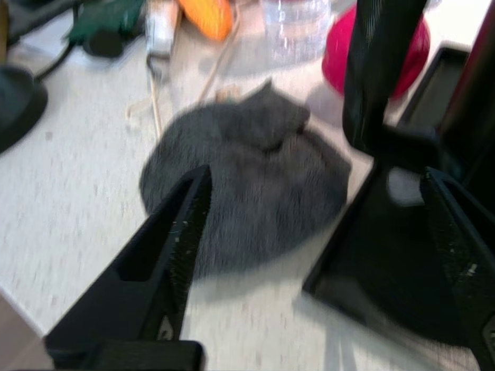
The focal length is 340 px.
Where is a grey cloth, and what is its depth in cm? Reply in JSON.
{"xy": [279, 172], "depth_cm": 20.0}
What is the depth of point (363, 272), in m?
0.199
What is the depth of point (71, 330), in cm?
6.6
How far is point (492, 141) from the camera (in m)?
0.151
